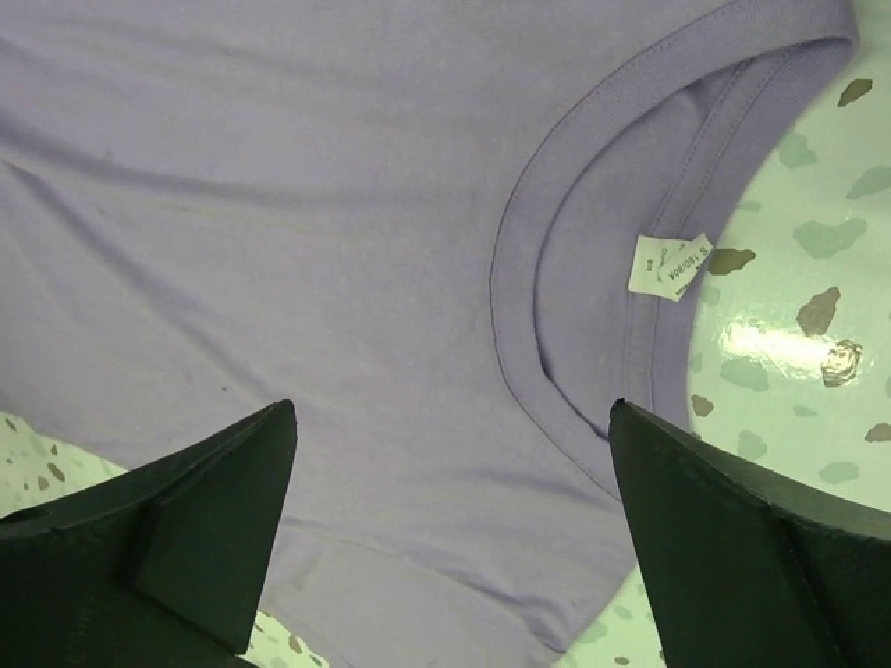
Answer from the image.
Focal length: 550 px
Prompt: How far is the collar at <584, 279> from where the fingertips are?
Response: From the fingertips, the distance to the collar at <584, 279> comes to 0.115 m.

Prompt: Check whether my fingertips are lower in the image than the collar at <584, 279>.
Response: Yes.

